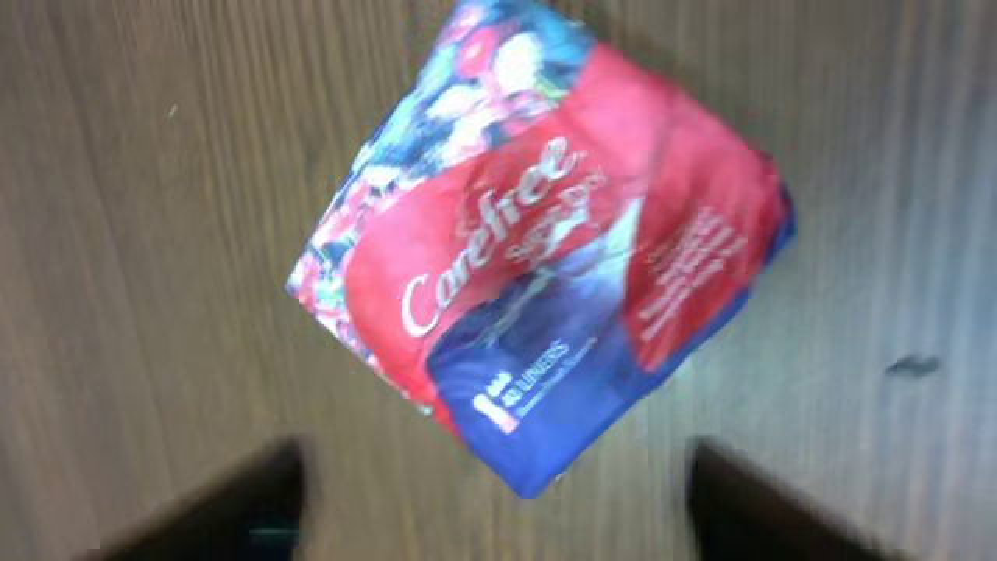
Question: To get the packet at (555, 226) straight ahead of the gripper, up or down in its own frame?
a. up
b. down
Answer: a

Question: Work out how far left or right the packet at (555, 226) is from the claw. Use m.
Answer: 0.017 m to the right

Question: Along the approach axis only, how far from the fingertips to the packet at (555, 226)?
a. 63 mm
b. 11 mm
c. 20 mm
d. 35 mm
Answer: a

